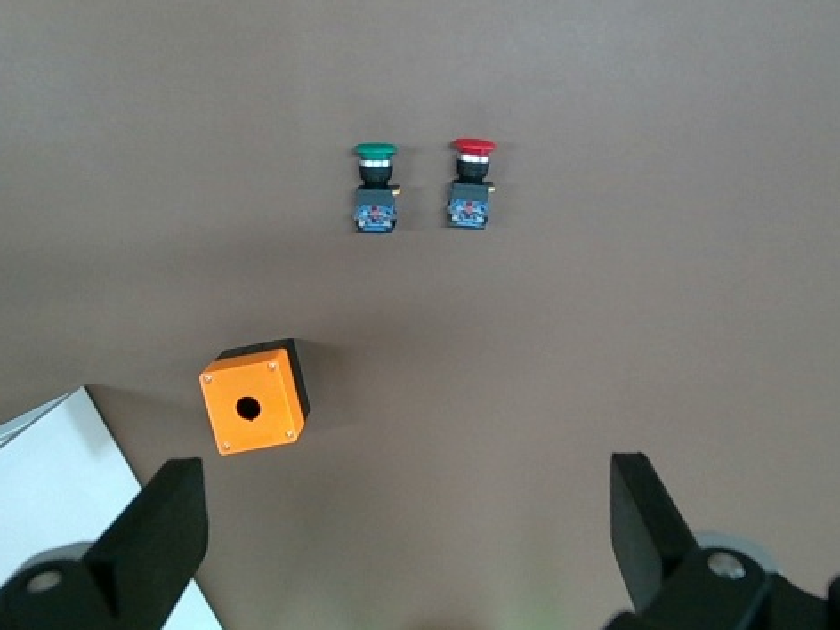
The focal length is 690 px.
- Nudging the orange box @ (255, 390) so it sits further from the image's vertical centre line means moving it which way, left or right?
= left
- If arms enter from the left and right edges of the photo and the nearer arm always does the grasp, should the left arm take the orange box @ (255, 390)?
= yes
